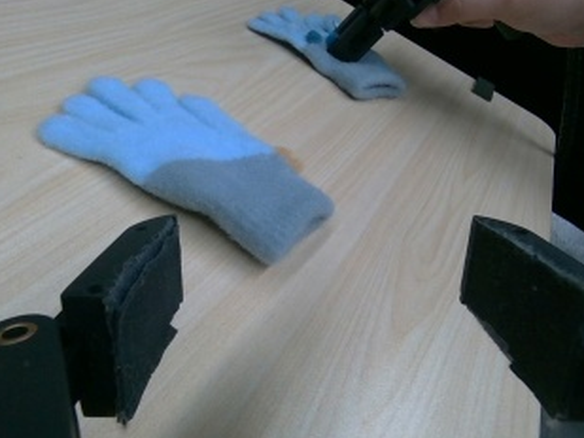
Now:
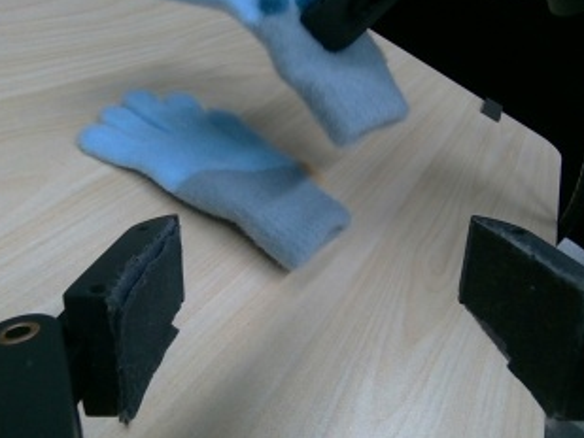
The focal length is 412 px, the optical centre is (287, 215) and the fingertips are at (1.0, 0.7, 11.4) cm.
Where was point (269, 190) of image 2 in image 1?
[245, 179]
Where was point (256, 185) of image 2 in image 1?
[231, 175]
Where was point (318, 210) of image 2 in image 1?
[297, 199]
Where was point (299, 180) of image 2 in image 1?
[278, 168]
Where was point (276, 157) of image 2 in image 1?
[255, 145]
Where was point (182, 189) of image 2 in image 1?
[150, 181]
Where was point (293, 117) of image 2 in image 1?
[274, 102]
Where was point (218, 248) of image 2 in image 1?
[190, 243]
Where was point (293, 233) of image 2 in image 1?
[270, 224]
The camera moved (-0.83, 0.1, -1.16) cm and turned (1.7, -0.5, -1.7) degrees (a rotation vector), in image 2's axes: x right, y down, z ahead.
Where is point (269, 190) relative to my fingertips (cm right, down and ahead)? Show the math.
In image 1: (245, 179)
Lens distortion: small
With the camera's turn undone = (245, 179) rotated by (-1.7, 0.5, 1.7) degrees = (250, 190)
Parallax in x = 250 - 269 = -19 px
Pixels from centre = 250 - 287 = -37 px
Depth = (focal length × move right - pixels from centre × move ahead) / parallax = (412 × (-0.83) - (-37) × (-1.16)) / (-19) = (-341.96 - 42.92) / (-19) = -384.88 / (-19) = 20.3 cm
Right of the camera = (x - centre x) × depth / focal length = (269 - 287) × 20.3 / 412 = -0.9 cm
Down from the camera = (y - centre y) × depth / focal length = (190 - 215) × 20.3 / 412 = -1.2 cm
Offset = (right, down, depth) - fingertips = (-0.9, -1.2, 20.3) - (1.0, 0.7, 11.4) = (-1.9, -1.9, 8.9) cm
Between the fingers? no
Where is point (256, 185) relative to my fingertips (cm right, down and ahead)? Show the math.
In image 1: (231, 175)
Lens distortion: small
With the camera's turn undone = (231, 175) rotated by (-1.7, 0.5, 1.7) degrees = (236, 186)
Parallax in x = 236 - 256 = -20 px
Pixels from centre = 236 - 287 = -51 px
Depth = (focal length × move right - pixels from centre × move ahead) / parallax = (412 × (-0.83) - (-51) × (-1.16)) / (-20) = (-341.96 - 59.16) / (-20) = -401.12 / (-20) = 20.1 cm
Right of the camera = (x - centre x) × depth / focal length = (256 - 287) × 20.1 / 412 = -1.5 cm
Down from the camera = (y - centre y) × depth / focal length = (185 - 215) × 20.1 / 412 = -1.5 cm
Offset = (right, down, depth) - fingertips = (-1.5, -1.5, 20.1) - (1.0, 0.7, 11.4) = (-2.5, -2.2, 8.7) cm
Between the fingers? no
